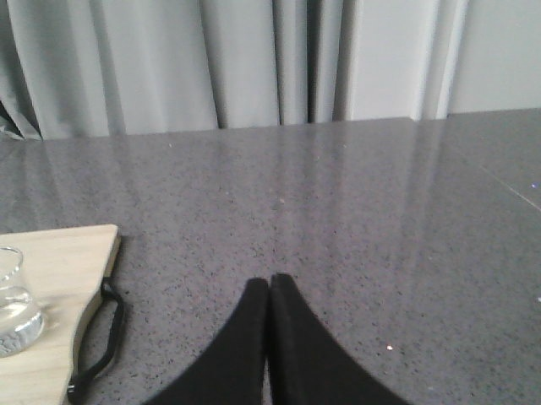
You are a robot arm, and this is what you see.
> Find which of the spot at (1,78) and the spot at (132,197) lies farther from the camera.
spot at (1,78)
> Which is closer: the spot at (392,298), the spot at (269,290)?
spot at (269,290)
> The spot at (232,27) — depth, in centimetres? Digits only.
67.0
> The spot at (82,287) is how far from the camera, in centimetres? Digits only.
33.9
> What's the camera depth reading for the spot at (431,350), in centimetres? Digits only.
29.8
> Distance between the spot at (392,298) and the spot at (232,27) please
Use centimetres. Digits only.
50.8
